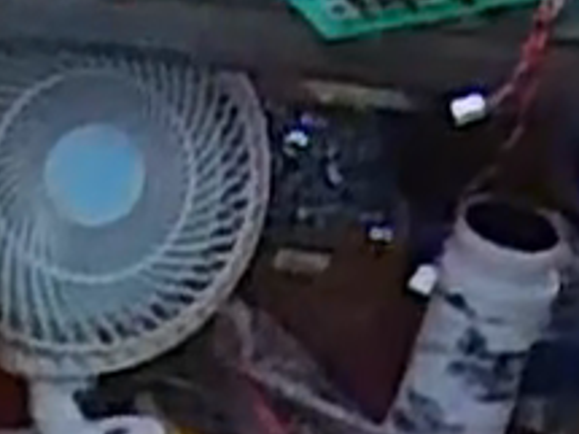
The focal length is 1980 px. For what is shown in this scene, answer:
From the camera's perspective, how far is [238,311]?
119.3 cm

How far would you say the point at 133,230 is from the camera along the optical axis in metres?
1.025

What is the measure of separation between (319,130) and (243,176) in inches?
15.94

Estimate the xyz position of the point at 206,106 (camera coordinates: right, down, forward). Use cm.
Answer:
(-4.1, -5.5, 99.1)

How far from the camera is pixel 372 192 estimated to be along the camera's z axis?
4.612 feet

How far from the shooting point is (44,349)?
106.7 cm

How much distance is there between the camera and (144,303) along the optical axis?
1.057 meters

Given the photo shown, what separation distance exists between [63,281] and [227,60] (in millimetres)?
185

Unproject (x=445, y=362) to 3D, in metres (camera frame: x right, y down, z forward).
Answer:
(0.094, 0.088, 1.229)

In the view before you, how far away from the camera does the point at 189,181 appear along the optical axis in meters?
1.019

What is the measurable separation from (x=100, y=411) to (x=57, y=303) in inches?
4.48

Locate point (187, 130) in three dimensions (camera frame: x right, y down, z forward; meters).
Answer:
(-0.051, -0.043, 0.993)

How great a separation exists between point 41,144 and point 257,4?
0.498 feet

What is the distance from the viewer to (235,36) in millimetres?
904

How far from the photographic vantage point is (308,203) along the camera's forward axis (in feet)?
4.581

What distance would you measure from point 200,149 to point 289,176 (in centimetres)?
41.4

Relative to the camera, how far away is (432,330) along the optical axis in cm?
122.5
